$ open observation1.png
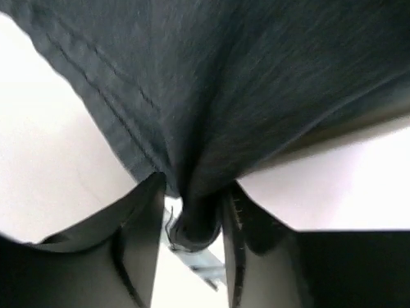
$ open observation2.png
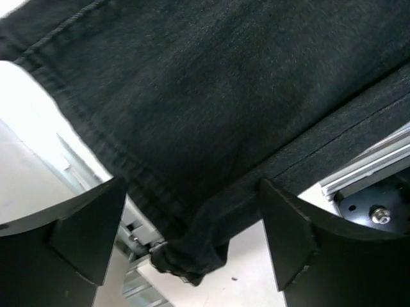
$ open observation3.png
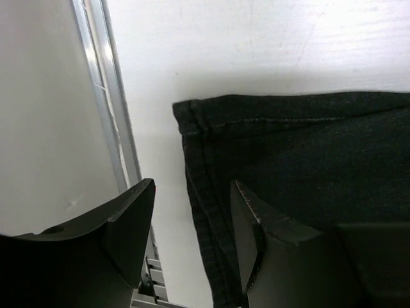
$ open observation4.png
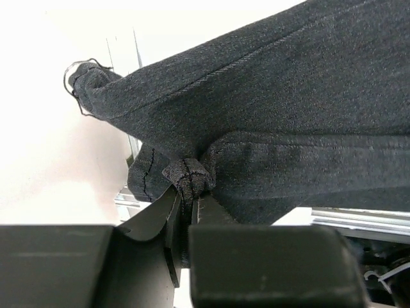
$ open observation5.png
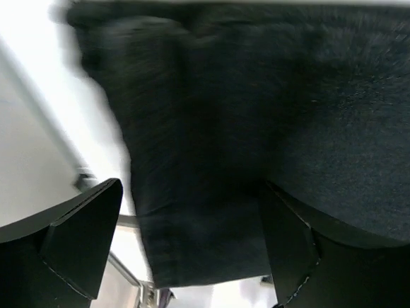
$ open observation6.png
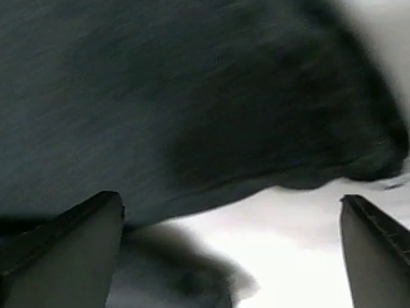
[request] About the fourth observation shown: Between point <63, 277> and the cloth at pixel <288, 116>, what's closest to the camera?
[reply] Point <63, 277>
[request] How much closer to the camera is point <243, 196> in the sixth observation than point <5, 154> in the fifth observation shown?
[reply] 37 millimeters
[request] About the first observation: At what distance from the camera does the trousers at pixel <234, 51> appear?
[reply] 124 millimeters
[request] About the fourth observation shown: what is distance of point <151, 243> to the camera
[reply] 63 millimeters
